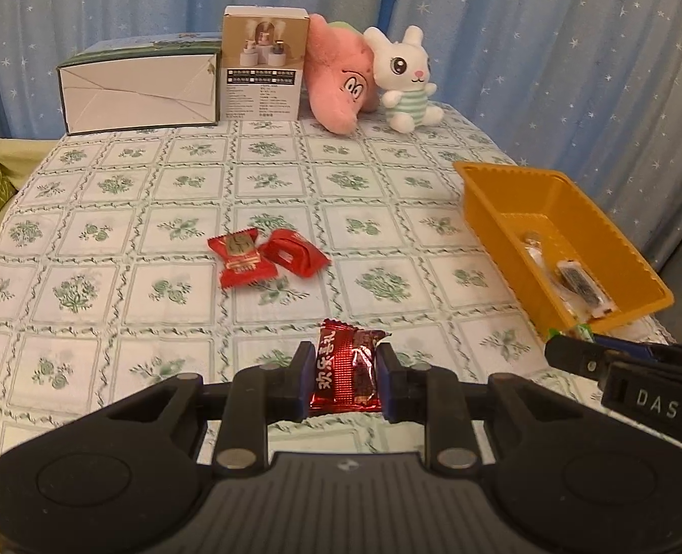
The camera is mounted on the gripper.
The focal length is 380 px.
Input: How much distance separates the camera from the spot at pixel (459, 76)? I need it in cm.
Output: Roughly 78.6 centimetres.
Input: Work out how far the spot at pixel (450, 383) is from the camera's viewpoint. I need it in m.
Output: Roughly 0.092 metres.
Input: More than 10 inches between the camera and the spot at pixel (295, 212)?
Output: Yes.
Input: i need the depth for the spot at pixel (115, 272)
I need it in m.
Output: Roughly 0.318 metres.
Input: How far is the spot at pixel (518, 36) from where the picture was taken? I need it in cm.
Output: Roughly 69.2 centimetres.
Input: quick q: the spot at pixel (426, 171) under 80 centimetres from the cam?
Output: Yes.
